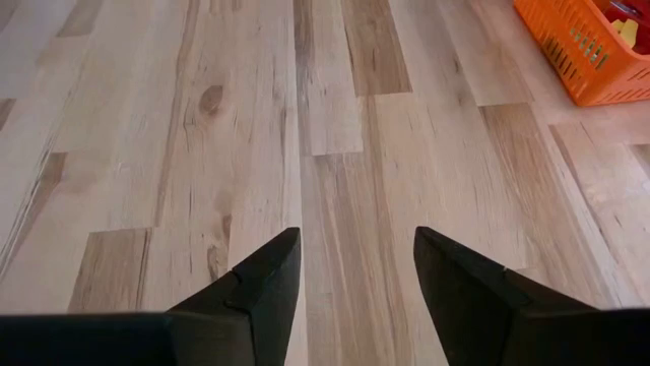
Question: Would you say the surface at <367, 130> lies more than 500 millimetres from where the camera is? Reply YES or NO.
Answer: NO.

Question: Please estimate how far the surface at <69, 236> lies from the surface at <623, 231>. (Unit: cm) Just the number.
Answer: 33.4

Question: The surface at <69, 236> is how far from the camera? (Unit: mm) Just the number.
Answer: 200

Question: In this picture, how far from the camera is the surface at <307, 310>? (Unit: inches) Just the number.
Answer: 7.0

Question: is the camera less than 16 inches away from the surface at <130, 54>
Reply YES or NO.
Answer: YES.

